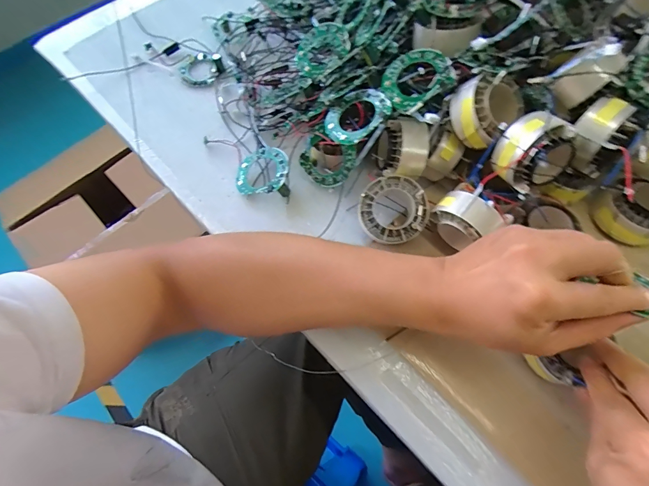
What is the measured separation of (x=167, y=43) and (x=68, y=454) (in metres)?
0.532

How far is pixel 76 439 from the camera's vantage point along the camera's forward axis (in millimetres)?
251

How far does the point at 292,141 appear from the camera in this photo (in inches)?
16.65

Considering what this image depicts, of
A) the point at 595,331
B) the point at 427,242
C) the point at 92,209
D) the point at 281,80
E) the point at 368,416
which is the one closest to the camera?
the point at 595,331

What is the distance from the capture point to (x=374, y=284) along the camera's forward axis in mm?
278

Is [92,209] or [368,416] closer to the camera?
[368,416]

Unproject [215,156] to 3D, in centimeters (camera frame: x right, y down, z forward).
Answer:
(-13.4, -10.7, 44.4)

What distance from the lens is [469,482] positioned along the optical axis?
288mm

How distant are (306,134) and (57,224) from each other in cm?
103.9

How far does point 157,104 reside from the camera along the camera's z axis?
472 mm

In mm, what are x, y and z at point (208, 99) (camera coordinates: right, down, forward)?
(-153, -190, 475)

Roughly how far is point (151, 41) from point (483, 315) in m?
0.560

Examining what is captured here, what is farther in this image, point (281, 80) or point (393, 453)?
point (393, 453)

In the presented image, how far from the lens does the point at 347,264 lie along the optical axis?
0.290 m

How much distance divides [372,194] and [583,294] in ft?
0.622

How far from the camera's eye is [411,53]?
13.92 inches

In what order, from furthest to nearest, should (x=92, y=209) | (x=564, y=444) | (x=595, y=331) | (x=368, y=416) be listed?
1. (x=92, y=209)
2. (x=368, y=416)
3. (x=564, y=444)
4. (x=595, y=331)

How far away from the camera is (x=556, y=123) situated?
0.300 metres

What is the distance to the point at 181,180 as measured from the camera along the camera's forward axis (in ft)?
1.407

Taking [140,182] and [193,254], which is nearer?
[193,254]

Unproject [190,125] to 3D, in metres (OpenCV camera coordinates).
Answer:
(-0.169, -0.149, 0.454)

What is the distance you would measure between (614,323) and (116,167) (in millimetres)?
1225

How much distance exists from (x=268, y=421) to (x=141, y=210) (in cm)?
79.5
